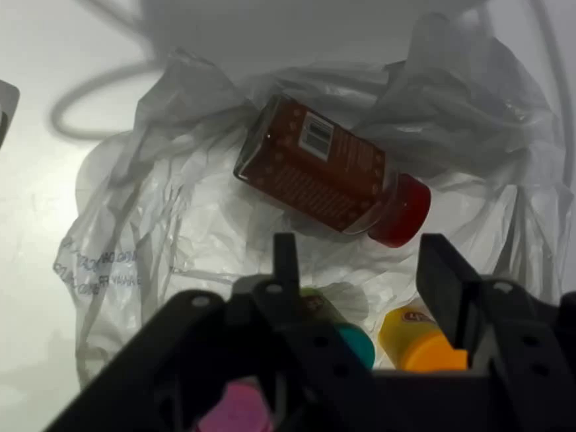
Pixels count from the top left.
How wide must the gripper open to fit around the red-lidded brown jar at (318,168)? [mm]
Something like 48 millimeters.
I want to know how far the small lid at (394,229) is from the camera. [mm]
278 millimeters or so.
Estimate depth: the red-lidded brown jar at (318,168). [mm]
It's about 235 millimeters away.
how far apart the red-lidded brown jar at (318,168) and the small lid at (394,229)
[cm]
I'd say 7.2 centimeters.
